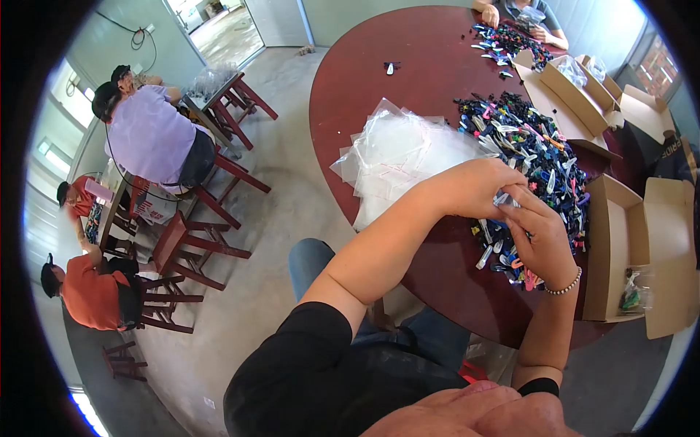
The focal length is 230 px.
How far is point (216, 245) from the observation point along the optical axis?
0.996 m

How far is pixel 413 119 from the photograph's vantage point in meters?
0.417

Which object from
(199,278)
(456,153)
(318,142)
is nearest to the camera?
(456,153)

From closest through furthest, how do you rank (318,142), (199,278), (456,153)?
(456,153) → (318,142) → (199,278)

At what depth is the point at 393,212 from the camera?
29.6cm

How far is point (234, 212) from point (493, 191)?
1553 mm

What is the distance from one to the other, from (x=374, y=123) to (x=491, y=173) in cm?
26.1

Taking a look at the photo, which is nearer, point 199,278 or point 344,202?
point 344,202

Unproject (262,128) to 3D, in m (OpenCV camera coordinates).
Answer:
(-0.886, -0.758, 1.608)

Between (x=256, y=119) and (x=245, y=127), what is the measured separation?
0.119m

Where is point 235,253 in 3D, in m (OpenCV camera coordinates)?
(-0.780, 0.199, 1.132)

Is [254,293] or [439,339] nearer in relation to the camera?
[439,339]

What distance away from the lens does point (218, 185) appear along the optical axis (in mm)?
1462

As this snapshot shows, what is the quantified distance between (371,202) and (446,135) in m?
0.200

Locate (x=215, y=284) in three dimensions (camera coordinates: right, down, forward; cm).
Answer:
(-99.5, 42.6, 115.4)

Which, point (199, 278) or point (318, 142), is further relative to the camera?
point (199, 278)

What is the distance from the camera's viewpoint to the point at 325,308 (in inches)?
10.92

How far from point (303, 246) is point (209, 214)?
3.923 feet

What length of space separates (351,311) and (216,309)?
1352 millimetres

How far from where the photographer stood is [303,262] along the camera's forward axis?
604 millimetres

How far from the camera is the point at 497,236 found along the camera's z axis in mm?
344

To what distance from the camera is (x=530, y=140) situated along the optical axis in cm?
33.8

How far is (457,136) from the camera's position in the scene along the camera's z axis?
15.52 inches
